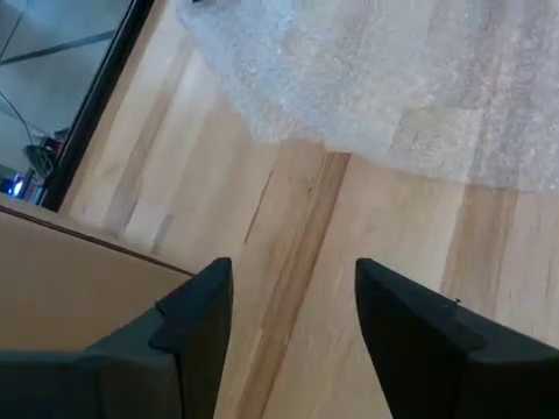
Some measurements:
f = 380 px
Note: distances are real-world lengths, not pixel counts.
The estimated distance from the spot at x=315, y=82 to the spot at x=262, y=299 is 15.8 cm.
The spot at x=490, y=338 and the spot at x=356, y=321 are 13.8 cm apart.
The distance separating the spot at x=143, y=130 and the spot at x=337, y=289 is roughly 26.1 cm.
